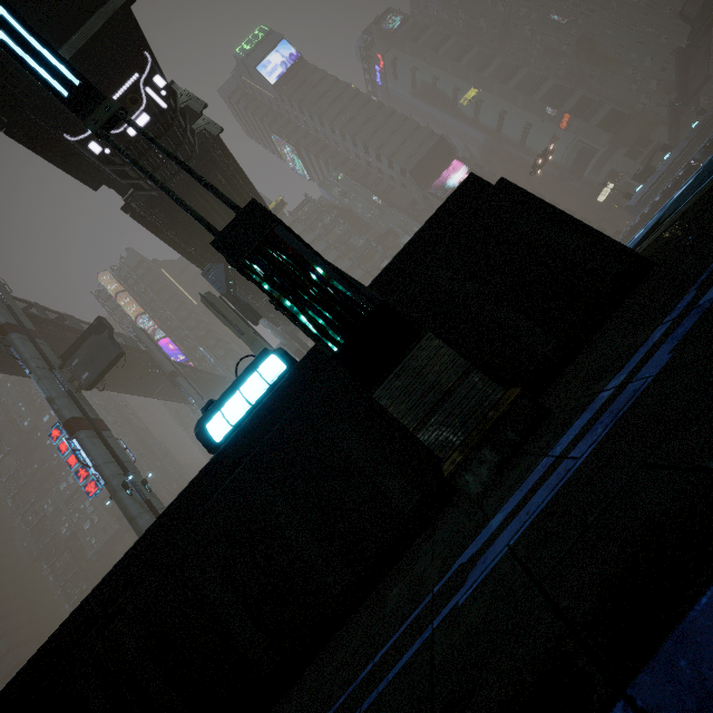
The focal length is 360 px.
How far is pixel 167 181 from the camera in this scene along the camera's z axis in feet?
49.8

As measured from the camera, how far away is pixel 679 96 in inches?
1980

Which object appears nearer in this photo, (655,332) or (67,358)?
(655,332)

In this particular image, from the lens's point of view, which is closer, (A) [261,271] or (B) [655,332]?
(B) [655,332]

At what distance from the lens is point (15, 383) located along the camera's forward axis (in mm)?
75500

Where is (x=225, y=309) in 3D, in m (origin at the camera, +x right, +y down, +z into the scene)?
(-7.27, -2.63, 19.80)

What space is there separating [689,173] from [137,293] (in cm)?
8456

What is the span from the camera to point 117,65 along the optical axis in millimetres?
11281

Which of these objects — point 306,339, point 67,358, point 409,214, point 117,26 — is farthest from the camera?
point 409,214

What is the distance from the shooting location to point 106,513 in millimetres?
61688

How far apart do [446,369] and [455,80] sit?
99.1 m

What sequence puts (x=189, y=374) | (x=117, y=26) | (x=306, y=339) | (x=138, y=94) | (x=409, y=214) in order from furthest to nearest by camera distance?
(x=409, y=214)
(x=306, y=339)
(x=189, y=374)
(x=138, y=94)
(x=117, y=26)

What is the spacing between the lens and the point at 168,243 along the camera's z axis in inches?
776

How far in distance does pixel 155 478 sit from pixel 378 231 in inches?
2417

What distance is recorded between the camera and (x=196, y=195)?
59.9ft

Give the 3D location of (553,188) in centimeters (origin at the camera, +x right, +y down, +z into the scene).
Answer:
(4388, -3742, 7956)

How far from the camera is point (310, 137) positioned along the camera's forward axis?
75.7 metres

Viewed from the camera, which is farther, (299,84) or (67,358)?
(299,84)

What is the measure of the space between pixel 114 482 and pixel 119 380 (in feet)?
79.0

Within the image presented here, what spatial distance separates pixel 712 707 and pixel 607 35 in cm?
10369

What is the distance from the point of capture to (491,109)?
7462 centimetres

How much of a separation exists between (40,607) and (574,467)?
107 m

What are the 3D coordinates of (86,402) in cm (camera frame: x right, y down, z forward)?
(-1690, 289, 2230)
